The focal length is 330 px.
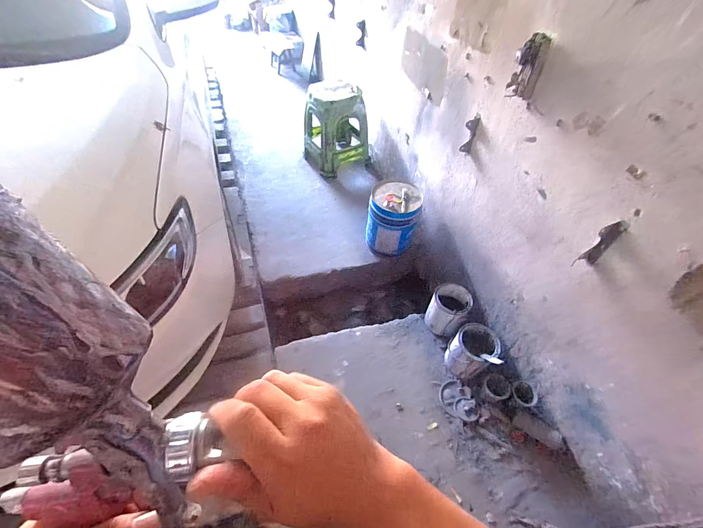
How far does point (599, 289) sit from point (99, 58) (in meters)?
1.83

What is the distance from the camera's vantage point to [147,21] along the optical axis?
4.307 feet

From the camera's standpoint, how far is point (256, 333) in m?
1.55

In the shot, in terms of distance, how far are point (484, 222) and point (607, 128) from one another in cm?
64.4

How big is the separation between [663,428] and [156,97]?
1855 millimetres

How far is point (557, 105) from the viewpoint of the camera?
979 millimetres

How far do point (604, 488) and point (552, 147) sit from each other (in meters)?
1.19

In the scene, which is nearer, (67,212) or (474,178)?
(67,212)

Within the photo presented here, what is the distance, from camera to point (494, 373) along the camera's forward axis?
4.525 ft

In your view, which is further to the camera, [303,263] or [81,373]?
[303,263]

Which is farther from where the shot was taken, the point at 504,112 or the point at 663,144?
the point at 504,112

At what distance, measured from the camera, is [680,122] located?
0.70 metres

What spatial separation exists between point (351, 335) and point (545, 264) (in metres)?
0.86

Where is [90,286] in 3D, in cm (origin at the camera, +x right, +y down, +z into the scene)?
(-13.1, 1.1, 16.6)

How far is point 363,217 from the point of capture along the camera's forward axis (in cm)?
211.4

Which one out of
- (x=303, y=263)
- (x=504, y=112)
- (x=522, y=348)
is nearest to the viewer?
(x=504, y=112)

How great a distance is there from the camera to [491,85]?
1.20 metres

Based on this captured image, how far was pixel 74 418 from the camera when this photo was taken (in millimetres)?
147

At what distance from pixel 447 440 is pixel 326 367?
0.56 meters

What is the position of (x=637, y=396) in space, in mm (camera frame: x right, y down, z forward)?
(865, 400, 1001)

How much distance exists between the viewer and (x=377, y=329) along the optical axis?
162.0cm

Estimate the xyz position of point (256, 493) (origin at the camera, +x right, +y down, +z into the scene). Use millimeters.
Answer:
(-57, 138, 199)

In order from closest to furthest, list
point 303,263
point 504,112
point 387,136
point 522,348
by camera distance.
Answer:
1. point 504,112
2. point 522,348
3. point 303,263
4. point 387,136
